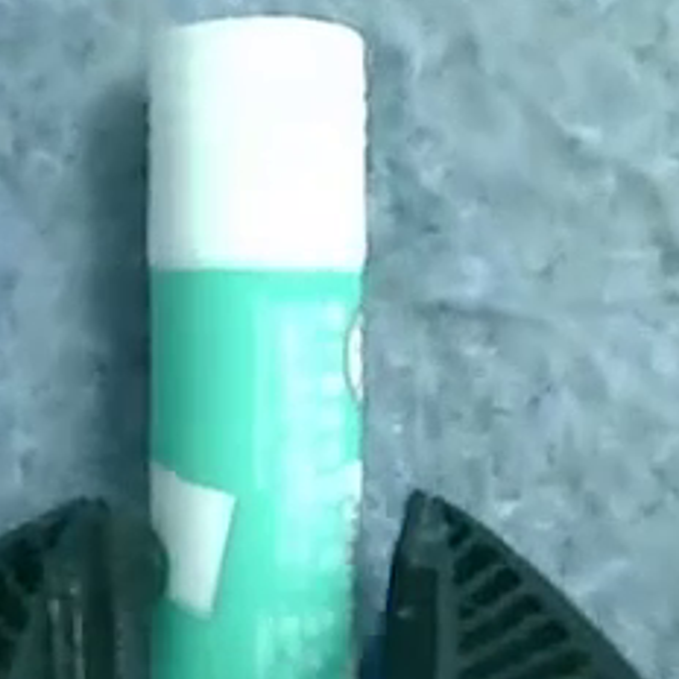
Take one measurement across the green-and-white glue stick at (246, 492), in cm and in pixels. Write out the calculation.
Real size ≈ 1.9 cm
Edge pixels: (151, 492), (362, 493)
Apparent size = √((362 − 151)² + (493 − 492)²) = 211 px
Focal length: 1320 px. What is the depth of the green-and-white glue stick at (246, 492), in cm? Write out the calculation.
Distance from the camera = focal length × real size / apparent size = 1320 × 1.9 / 211 = 11.9 cm
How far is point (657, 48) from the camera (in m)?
0.136
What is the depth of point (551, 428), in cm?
13.3
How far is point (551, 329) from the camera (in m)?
0.133
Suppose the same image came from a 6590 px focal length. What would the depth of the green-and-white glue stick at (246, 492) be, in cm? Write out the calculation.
Distance from the camera = focal length × real size / apparent size = 6590 × 1.9 / 211 = 59.3 cm
